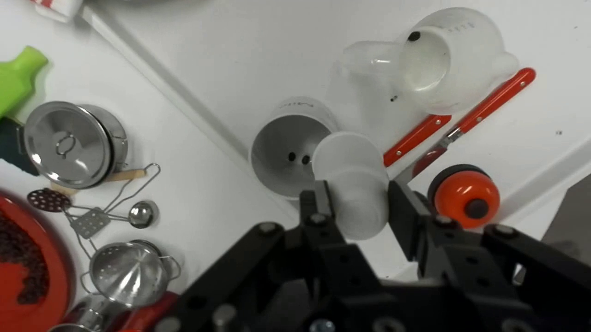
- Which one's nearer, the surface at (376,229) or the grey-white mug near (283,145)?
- the surface at (376,229)
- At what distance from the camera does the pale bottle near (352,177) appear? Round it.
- 17 cm
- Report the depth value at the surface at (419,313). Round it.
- 9 cm
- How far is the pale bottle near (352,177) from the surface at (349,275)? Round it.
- 9 cm
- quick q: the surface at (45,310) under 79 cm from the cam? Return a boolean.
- true
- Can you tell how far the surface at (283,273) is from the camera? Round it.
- 12 cm
